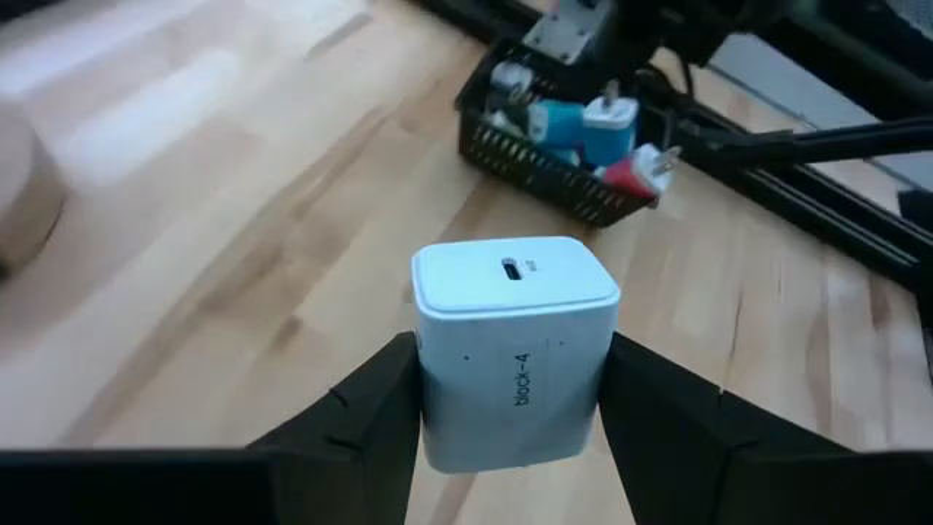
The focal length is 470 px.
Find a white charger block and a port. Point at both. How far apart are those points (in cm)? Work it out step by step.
White charger block: at (513, 350), depth ~ 8.2 cm
Port: at (513, 270), depth ~ 9.2 cm
Offset in the image plane ~ 1.4 cm
Depth offset = 9.2 - 8.2 = 1.0 cm
Total distance = sqrt(offset in the image plane**2 + depth offset**2) = sqrt(1.4**2 + 1.0**2) = 1.7 cm
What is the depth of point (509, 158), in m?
0.34
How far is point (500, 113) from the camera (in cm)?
33.5
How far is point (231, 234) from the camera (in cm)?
27.7
